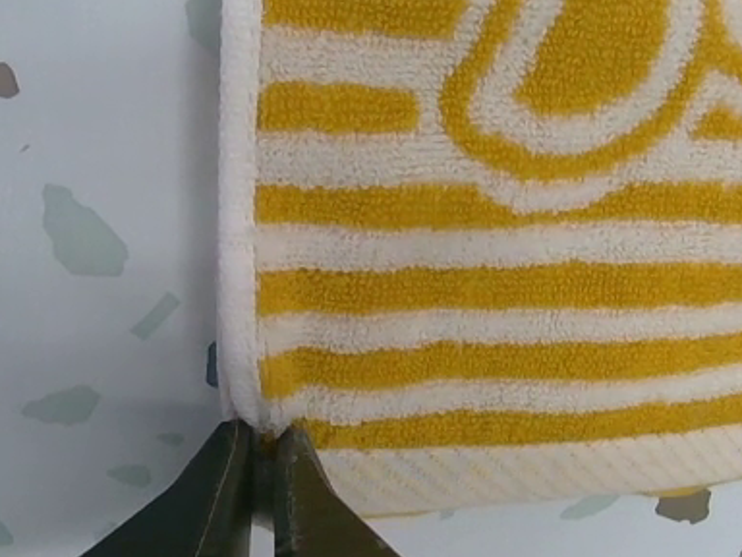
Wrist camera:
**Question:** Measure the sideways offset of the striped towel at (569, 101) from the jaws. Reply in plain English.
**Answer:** Centering the tool tip on the striped towel at (569, 101) calls for a sideways translation of 58 millimeters to the right.

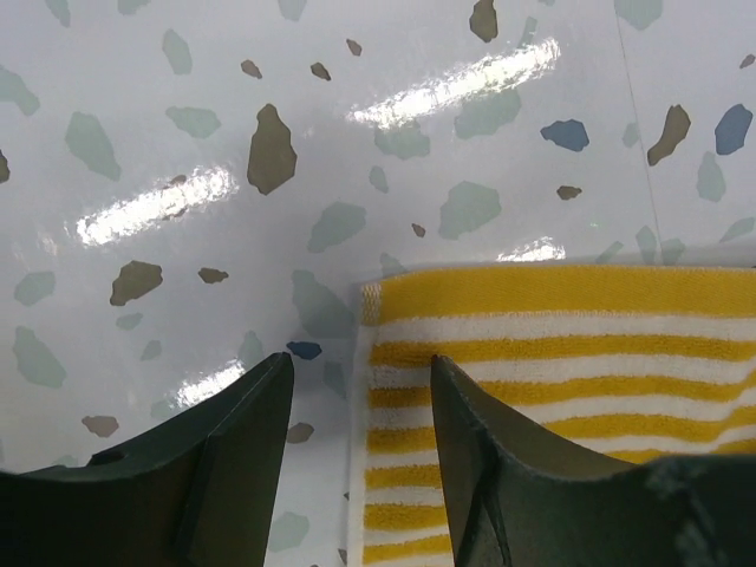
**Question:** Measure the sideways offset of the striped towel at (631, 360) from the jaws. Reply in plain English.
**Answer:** Centering the tool tip on the striped towel at (631, 360) calls for a sideways translation of 97 millimeters to the right.

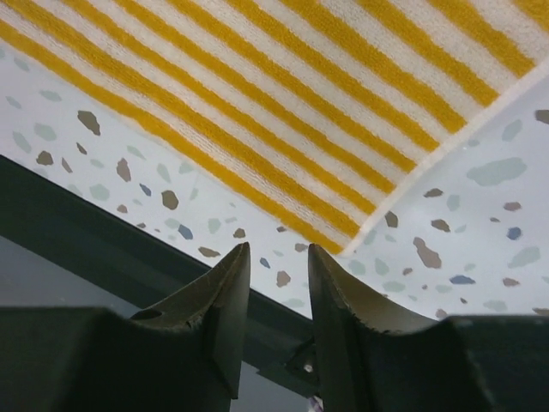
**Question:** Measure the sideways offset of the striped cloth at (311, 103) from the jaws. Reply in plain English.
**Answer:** Centering the tool tip on the striped cloth at (311, 103) calls for a sideways translation of 18 millimeters to the right.

